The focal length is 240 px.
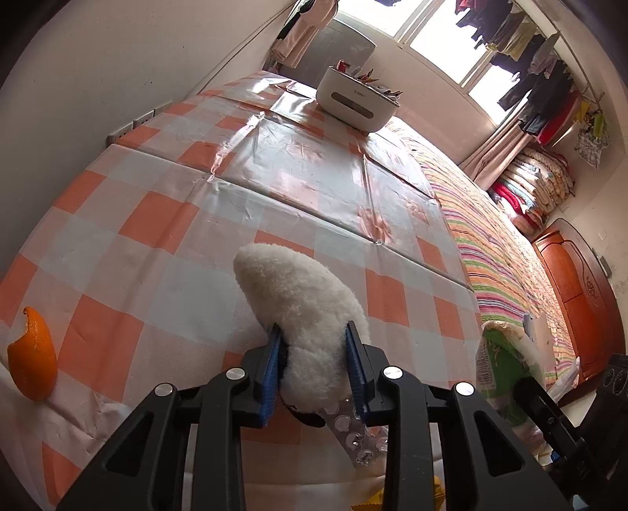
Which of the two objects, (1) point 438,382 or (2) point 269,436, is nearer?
(2) point 269,436

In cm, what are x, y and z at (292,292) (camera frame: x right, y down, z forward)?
(-1.0, 1.2, 11.7)

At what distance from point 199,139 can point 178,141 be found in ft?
0.09

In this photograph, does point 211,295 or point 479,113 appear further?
point 479,113

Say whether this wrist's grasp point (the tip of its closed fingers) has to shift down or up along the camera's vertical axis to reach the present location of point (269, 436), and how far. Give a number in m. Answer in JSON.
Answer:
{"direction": "down", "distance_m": 0.070}

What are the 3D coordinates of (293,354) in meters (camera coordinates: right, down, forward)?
(-0.009, 0.039, 0.103)

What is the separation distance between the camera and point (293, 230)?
9.08 inches

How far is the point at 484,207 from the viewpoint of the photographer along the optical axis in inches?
34.31

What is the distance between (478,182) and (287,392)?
2.91m

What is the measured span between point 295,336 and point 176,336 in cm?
8.2

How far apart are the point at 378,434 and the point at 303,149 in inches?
14.36

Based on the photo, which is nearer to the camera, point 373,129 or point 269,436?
point 269,436

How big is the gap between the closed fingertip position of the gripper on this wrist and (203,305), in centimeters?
7.8

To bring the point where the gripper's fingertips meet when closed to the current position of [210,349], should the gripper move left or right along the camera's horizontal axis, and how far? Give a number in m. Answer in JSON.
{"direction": "left", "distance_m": 0.065}

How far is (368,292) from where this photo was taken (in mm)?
230

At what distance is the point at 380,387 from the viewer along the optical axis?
2.93 inches

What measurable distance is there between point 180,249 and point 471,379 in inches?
13.46

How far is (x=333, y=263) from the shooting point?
22.9 centimetres

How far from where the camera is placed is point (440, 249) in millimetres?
368

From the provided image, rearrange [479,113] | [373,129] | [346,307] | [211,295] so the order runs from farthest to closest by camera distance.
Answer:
[479,113]
[373,129]
[211,295]
[346,307]

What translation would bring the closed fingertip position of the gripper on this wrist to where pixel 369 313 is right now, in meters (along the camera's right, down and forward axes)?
(0.051, 0.007, 0.084)

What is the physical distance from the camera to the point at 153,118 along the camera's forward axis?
0.764 feet

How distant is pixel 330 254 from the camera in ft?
0.77

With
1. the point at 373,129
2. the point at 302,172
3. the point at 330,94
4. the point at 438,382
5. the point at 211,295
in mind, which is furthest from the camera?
the point at 373,129

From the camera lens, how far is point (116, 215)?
14.7cm

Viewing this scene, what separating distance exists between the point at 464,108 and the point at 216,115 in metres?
2.72

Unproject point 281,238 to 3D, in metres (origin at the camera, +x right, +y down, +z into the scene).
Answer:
(-0.030, -0.026, 0.217)
